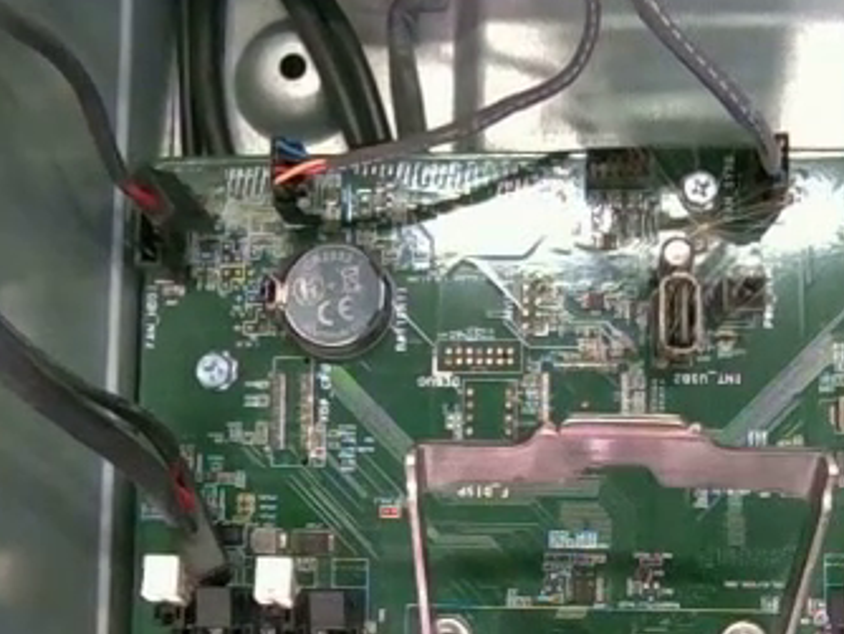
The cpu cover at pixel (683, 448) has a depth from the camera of 14 centimeters.
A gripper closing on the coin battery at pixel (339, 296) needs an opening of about 2 centimeters.
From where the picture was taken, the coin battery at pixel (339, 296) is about 19 centimeters away.
